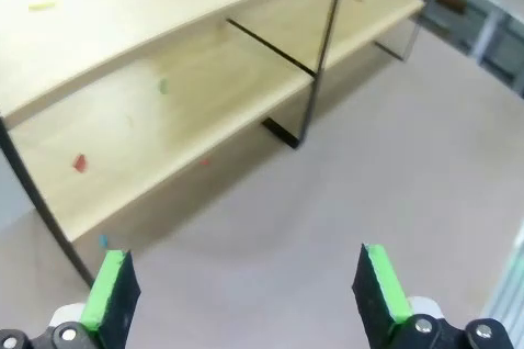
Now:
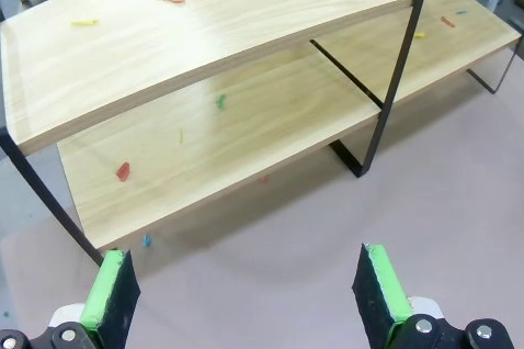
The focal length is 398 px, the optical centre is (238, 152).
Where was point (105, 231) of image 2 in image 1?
[74, 223]
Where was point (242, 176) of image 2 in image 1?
[199, 149]
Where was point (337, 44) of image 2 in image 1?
[259, 25]
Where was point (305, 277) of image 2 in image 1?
[267, 246]
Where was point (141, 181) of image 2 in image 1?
[101, 169]
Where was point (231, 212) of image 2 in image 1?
[182, 198]
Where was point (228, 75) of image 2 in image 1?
[163, 62]
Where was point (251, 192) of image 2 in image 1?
[197, 176]
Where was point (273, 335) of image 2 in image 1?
[251, 306]
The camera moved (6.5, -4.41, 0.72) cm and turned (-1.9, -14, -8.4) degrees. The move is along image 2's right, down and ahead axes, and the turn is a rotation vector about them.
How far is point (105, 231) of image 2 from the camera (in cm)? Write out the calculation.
Same point in image 1: (74, 223)
Lens distortion: too large to triangulate
Estimated depth ≈ 41.9 cm
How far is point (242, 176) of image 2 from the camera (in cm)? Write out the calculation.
Same point in image 1: (199, 149)
Lens distortion: small
Corrected for the turn = (199, 149) rotated by (1.9, 14, 8.4) degrees = (298, 137)
Shift in x = 298 - 242 = 56 px
Pixels from centre = 298 - 238 = 60 px
Depth = (focal length × move right - pixels from centre × move ahead) / shift = (398 × 6.5 - 60 × 0.72) / 56 = (2587 - 43.2) / 56 = 2543.8 / 56 = 45.4 cm
